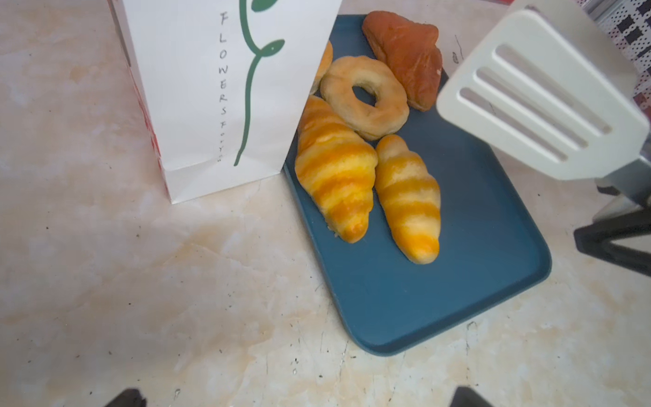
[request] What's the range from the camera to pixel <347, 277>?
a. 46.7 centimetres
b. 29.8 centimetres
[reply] b. 29.8 centimetres
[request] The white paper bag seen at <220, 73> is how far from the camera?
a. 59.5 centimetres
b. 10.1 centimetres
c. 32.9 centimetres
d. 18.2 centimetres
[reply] d. 18.2 centimetres
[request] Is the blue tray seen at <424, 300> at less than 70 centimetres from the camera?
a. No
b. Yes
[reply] b. Yes
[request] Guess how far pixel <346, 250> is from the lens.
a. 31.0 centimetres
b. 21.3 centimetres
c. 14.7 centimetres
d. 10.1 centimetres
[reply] a. 31.0 centimetres
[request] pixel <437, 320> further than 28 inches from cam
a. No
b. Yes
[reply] a. No
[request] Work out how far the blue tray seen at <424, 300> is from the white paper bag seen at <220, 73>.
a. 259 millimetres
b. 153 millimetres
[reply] a. 259 millimetres
